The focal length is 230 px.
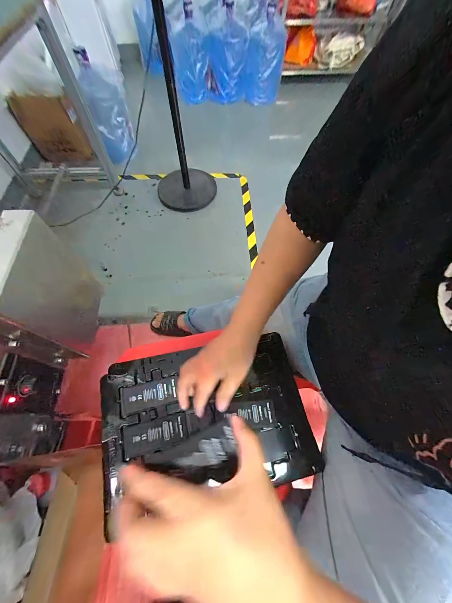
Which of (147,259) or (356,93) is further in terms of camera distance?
(147,259)

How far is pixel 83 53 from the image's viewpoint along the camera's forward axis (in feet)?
3.74

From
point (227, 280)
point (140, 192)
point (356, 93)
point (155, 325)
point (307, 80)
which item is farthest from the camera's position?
point (307, 80)

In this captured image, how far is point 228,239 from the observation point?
130.0cm

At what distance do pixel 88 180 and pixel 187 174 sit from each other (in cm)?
54.5

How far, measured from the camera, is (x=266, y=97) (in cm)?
182.1

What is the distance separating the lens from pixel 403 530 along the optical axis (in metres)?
0.30

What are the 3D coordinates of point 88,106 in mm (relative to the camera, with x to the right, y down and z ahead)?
(-728, -1036, 1243)

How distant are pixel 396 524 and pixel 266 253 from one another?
1.310 ft

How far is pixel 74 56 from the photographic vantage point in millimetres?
1113

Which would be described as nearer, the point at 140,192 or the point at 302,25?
the point at 140,192

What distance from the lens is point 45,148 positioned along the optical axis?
157.5cm

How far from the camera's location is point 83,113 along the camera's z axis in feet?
4.16

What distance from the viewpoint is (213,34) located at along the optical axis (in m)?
1.41

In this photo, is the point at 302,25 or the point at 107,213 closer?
the point at 107,213

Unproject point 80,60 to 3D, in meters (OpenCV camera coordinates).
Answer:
(-0.699, -1.155, 1.123)

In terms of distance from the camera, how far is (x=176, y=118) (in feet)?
3.63

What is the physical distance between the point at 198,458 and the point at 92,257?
1163 millimetres

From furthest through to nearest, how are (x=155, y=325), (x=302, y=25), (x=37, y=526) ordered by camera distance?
(x=302, y=25) → (x=155, y=325) → (x=37, y=526)

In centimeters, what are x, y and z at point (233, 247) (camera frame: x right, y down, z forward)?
(4.1, -30.2, 130.2)

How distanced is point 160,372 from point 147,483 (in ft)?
0.79

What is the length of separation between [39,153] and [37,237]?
42.17 inches

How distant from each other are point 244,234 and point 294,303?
90.0 cm
